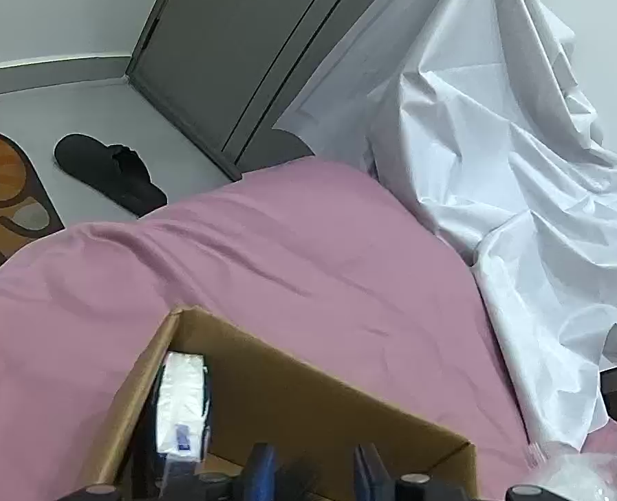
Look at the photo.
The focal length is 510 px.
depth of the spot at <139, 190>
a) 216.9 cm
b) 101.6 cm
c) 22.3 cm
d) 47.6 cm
b
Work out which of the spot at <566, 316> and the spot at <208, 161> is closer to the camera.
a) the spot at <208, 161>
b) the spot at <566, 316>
b
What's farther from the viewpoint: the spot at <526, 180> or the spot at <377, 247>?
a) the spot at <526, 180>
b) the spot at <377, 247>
a
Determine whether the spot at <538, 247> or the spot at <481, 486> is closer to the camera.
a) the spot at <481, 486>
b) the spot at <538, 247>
a
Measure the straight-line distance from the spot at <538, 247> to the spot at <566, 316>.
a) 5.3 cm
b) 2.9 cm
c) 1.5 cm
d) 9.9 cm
d
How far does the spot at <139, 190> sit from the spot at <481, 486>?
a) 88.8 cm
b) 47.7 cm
a
